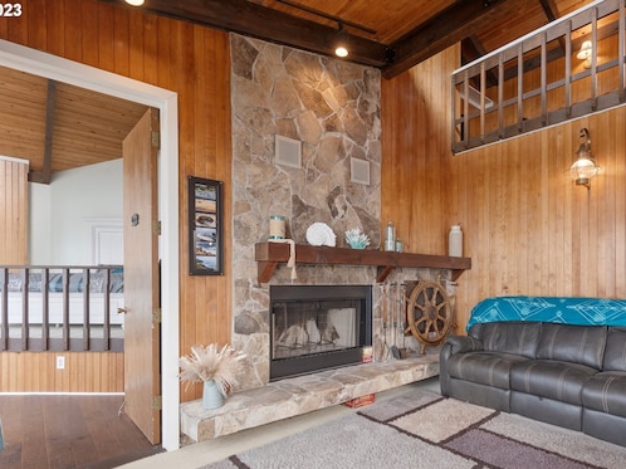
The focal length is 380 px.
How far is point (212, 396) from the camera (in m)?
2.602
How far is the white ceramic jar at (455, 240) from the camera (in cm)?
467.2
